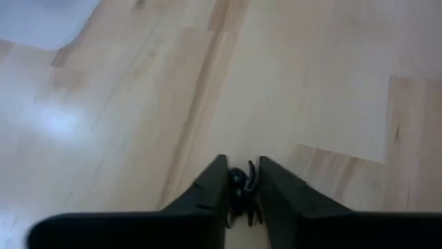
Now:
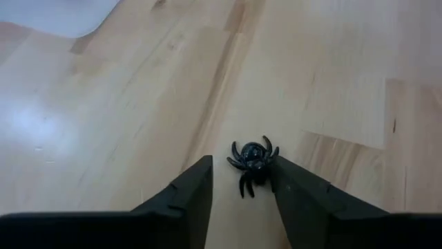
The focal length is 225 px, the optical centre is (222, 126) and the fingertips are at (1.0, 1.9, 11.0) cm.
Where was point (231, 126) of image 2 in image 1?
[215, 141]
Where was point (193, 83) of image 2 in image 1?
[175, 93]
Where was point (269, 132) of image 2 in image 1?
[257, 147]
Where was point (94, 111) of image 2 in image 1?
[77, 128]
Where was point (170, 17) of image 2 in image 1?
[150, 18]
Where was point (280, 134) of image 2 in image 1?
[269, 147]
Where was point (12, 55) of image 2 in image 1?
out of view
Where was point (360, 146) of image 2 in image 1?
[356, 159]
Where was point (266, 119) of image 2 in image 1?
[251, 132]
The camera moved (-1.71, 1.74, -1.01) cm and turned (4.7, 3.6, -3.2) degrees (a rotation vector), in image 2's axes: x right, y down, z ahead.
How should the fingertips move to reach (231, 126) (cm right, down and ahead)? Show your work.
Match in image 1: (215, 141)
Lens distortion: small
Without the rotation = (215, 141) rotated by (-4.7, -3.6, 3.2) degrees = (199, 159)
Shift in y = 159 - 126 = 33 px
Pixels from centre = 159 - 126 = 33 px
Depth = (focal length * move down - pixels from centre * move ahead) / shift = (225 * 1.74 - 33 * (-1.01)) / 33 = (391.5 - (-33.33)) / 33 = 424.83 / 33 = 12.9 cm
Right of the camera = (x - centre x) * depth / focal length = (231 - 222) * 12.9 / 225 = 0.5 cm
Down from the camera = (y - centre y) * depth / focal length = (126 - 126) * 12.9 / 225 = 0.0 cm
Offset = (right, down, depth) - fingertips = (0.5, 0.0, 12.9) - (1.0, 1.9, 11.0) = (-0.5, -1.9, 1.9) cm
If I closed now, would that point be between the fingertips? no
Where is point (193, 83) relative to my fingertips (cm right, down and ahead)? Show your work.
Match in image 1: (175, 93)
Lens distortion: small
Without the rotation = (175, 93) rotated by (-4.7, -3.6, 3.2) degrees = (162, 108)
Shift in x = 162 - 193 = -31 px
Pixels from centre = 162 - 222 = -60 px
Depth = (focal length * move right - pixels from centre * move ahead) / shift = (225 * (-1.71) - (-60) * (-1.01)) / (-31) = (-384.75 - 60.6) / (-31) = -445.35 / (-31) = 14.4 cm
Right of the camera = (x - centre x) * depth / focal length = (193 - 222) * 14.4 / 225 = -1.9 cm
Down from the camera = (y - centre y) * depth / focal length = (83 - 126) * 14.4 / 225 = -2.8 cm
Offset = (right, down, depth) - fingertips = (-1.9, -2.8, 14.4) - (1.0, 1.9, 11.0) = (-2.9, -4.7, 3.4) cm
If I closed now, would that point be between the fingertips? no
